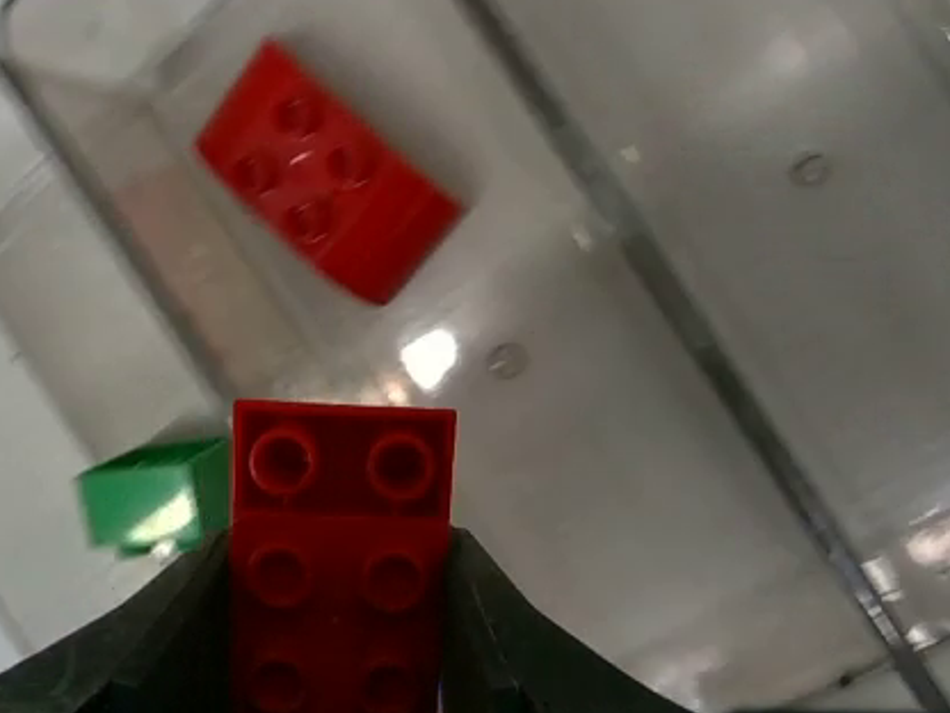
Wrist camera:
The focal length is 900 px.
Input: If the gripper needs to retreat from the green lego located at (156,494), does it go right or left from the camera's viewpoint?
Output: right
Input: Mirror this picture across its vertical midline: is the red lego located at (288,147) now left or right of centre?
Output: right
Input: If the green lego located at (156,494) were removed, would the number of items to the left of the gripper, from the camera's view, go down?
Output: yes
